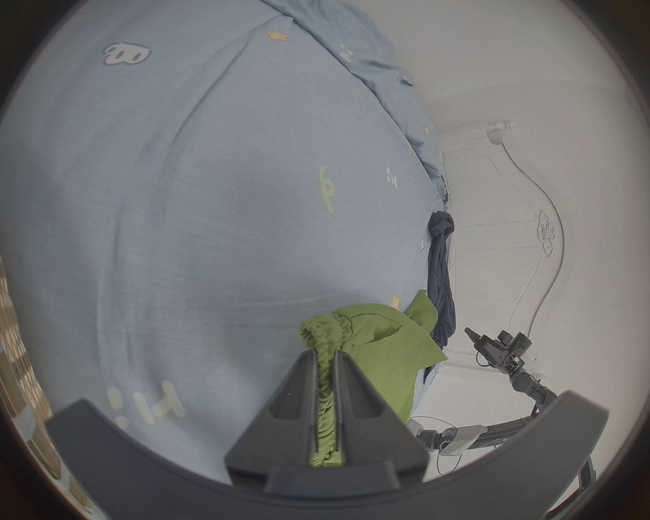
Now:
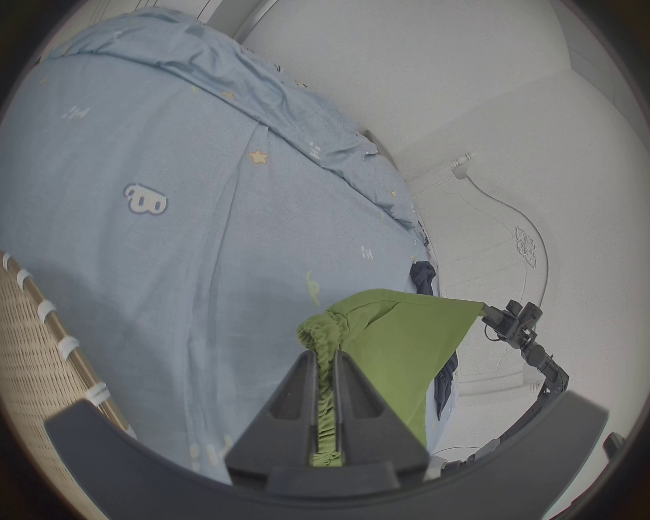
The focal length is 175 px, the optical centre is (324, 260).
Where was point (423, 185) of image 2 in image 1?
[453, 140]
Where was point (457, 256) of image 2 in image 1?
[474, 221]
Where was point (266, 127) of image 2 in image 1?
[291, 18]
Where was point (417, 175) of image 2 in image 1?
[448, 129]
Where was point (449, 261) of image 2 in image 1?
[465, 225]
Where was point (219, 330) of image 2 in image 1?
[172, 205]
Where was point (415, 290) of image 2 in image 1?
[430, 242]
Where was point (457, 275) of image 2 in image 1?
[470, 242]
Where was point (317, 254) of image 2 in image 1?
[335, 150]
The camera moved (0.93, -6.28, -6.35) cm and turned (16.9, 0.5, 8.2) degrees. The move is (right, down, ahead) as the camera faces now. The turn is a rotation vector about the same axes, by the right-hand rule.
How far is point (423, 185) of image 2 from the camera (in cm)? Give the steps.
Match in image 1: (453, 140)
Lens distortion: too large to triangulate
Depth by eye ≈ 111.4 cm
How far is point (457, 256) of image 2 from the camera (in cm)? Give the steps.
Match in image 1: (474, 221)
Lens distortion: too large to triangulate
Depth by eye ≈ 86.5 cm
